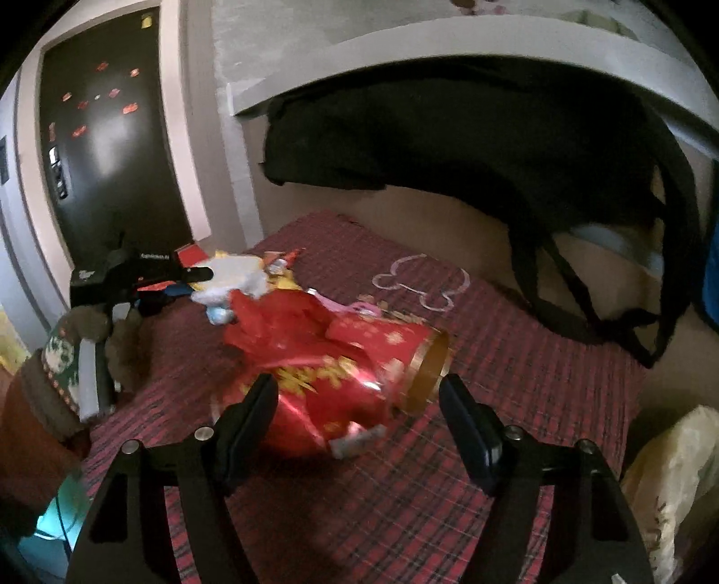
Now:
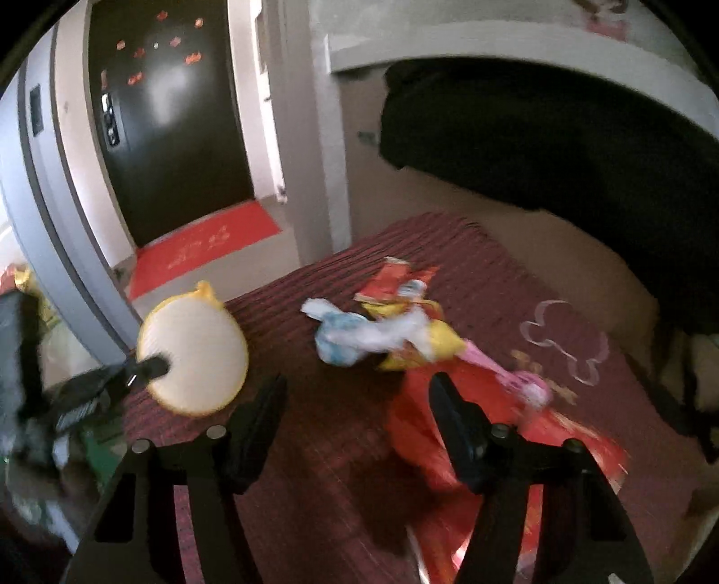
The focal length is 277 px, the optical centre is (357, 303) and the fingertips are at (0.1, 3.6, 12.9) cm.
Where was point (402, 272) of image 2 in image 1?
[272, 258]
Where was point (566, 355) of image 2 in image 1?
[416, 291]
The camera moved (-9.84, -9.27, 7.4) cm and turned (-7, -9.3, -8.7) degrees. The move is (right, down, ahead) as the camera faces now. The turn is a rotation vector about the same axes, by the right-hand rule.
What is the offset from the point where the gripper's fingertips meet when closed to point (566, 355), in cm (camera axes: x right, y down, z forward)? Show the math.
Match in image 1: (416, 291)
Lens distortion: too large to triangulate
Depth: about 23.3 cm
Right of the camera: about 22.6 cm
Down from the camera: about 5.6 cm
From the fingertips = (right, down, depth) - fingertips = (22.6, 5.6, 23.3) - (0.1, 3.6, 12.9) = (22.5, 2.0, 10.4) cm
Between the fingers? no
